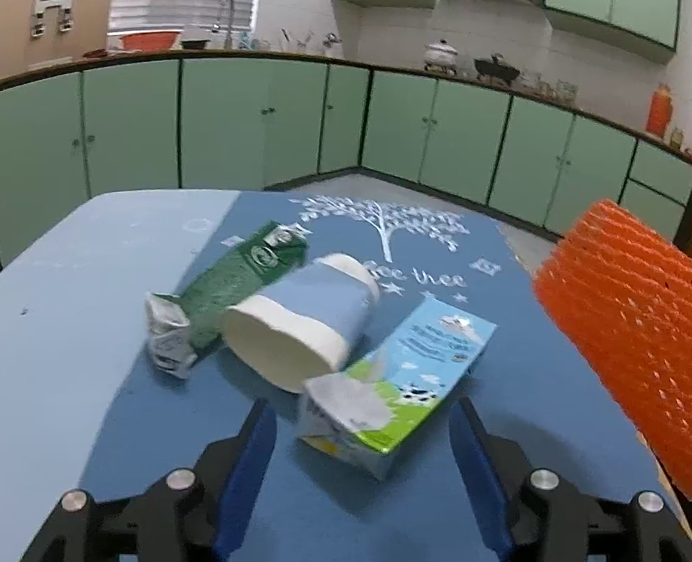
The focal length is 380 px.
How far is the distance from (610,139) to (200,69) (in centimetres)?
200.4

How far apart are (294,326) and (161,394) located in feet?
0.281

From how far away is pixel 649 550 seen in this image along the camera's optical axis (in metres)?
0.040

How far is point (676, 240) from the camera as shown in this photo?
4.806 feet

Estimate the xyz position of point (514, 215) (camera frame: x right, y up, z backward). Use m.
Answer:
(0.978, 0.402, -2.068)

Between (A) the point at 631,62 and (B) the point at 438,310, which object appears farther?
(A) the point at 631,62

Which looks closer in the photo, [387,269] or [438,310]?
[438,310]

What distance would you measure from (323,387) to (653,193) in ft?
7.076

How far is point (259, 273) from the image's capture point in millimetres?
250

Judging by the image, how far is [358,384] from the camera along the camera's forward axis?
16.8cm

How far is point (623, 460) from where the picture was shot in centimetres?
16.5

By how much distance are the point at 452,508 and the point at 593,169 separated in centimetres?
211.1

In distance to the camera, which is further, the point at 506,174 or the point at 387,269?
the point at 506,174

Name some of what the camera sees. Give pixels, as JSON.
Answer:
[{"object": "table", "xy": [20, 403]}]

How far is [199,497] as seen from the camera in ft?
0.221

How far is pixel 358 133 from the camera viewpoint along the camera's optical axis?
246.6 cm

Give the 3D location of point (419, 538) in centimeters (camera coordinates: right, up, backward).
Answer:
(3.0, -10.7, -13.1)

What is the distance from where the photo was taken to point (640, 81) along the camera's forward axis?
1.637 metres
